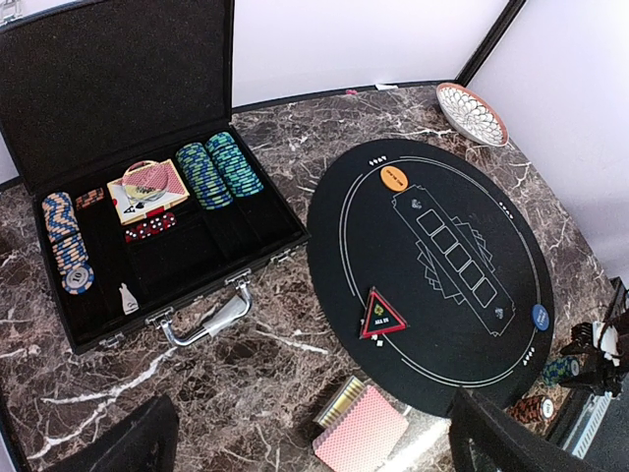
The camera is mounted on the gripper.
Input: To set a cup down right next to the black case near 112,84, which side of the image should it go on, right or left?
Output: Left.
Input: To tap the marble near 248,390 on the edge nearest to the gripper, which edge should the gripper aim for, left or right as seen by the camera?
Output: Right.
